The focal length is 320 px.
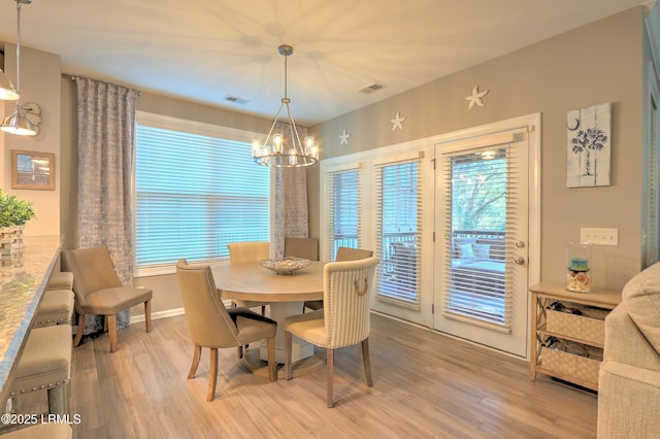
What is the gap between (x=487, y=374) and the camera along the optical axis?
2.61 meters

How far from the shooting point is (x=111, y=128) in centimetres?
353

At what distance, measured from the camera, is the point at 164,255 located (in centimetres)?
403

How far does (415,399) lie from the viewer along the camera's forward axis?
226cm

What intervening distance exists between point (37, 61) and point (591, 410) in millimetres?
5136

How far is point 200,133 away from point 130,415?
129 inches

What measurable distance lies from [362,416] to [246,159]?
369 centimetres

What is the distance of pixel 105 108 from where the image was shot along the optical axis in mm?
3527

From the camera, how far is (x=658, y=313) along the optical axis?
1422 millimetres

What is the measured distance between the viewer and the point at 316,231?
5148 mm

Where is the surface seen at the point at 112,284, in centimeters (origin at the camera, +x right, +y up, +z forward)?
(-234, -71, 349)

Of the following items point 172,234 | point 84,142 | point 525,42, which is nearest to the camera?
point 525,42

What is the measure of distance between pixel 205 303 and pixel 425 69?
2942 mm

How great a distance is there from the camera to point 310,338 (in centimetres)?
227

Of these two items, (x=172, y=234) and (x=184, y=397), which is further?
(x=172, y=234)

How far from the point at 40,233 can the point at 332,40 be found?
10.2ft

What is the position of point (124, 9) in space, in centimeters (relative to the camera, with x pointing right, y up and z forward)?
(-147, 150, 231)

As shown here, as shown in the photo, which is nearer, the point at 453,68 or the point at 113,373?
the point at 113,373

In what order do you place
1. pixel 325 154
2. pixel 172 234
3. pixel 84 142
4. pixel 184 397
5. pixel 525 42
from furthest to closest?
pixel 325 154
pixel 172 234
pixel 84 142
pixel 525 42
pixel 184 397

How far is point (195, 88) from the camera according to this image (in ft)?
12.1

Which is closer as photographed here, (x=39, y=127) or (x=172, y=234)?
(x=39, y=127)

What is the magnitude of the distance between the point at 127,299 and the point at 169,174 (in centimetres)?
161

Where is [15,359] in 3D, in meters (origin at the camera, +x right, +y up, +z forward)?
(-0.66, -0.29, 0.68)
